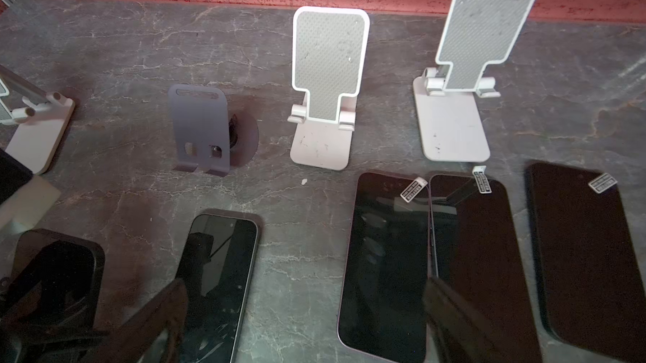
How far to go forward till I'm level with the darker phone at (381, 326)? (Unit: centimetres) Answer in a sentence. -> The approach depth from the fingertips to the darker phone at (381, 326) is about 5.8 centimetres.
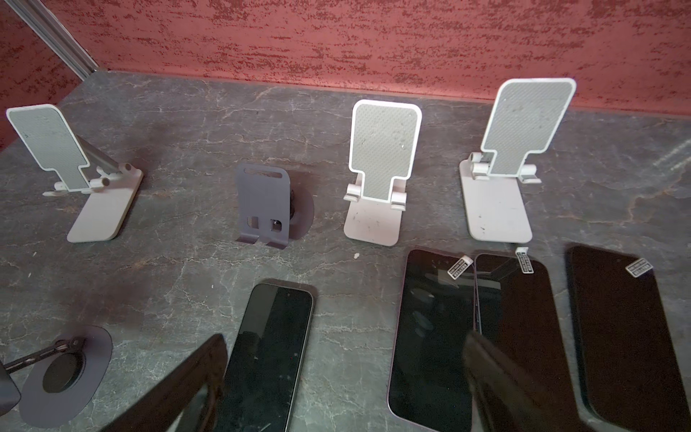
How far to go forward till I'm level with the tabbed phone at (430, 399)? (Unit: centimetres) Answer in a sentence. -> The approach depth from the fingertips to the tabbed phone at (430, 399) is about 5.9 centimetres.
